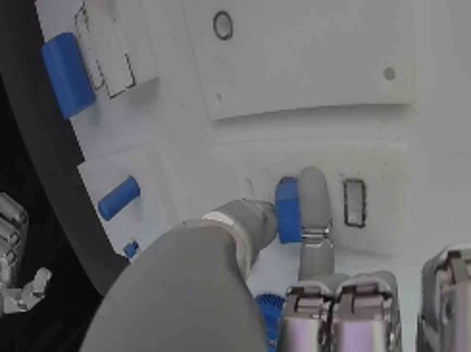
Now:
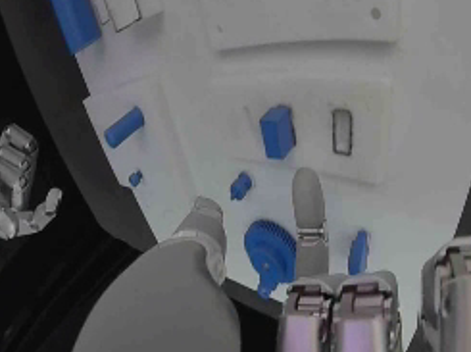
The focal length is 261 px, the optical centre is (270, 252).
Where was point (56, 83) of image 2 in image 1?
[52, 146]
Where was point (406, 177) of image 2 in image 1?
[422, 244]
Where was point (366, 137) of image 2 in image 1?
[380, 207]
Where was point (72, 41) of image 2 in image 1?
[65, 105]
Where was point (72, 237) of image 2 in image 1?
[69, 299]
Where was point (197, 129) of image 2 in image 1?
[195, 202]
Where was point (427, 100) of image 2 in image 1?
[444, 162]
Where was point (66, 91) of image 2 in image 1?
[62, 154]
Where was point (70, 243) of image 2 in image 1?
[67, 304]
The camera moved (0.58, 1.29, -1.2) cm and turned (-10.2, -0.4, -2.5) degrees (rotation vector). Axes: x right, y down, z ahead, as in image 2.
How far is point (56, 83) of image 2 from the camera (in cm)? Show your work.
Match in image 1: (52, 146)
Lens distortion: too large to triangulate
Depth ≈ 27.8 cm
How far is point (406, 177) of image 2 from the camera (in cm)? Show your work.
Match in image 1: (422, 244)
Lens distortion: too large to triangulate
Depth ≈ 14.2 cm
